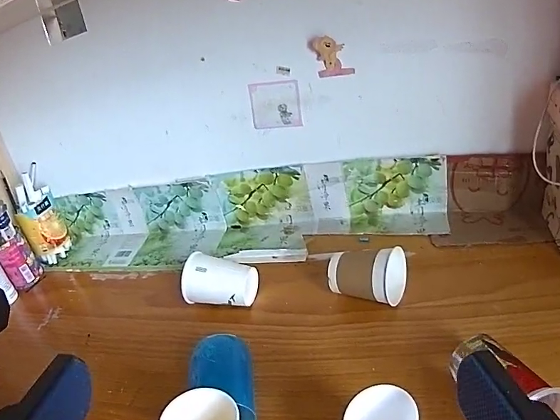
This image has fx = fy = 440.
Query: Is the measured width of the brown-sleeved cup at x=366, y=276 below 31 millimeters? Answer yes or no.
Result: No
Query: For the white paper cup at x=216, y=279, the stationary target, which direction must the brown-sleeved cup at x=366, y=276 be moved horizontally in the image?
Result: left
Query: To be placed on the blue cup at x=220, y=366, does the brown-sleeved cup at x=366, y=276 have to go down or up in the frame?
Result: down
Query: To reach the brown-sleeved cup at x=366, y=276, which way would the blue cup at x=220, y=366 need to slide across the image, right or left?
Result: right
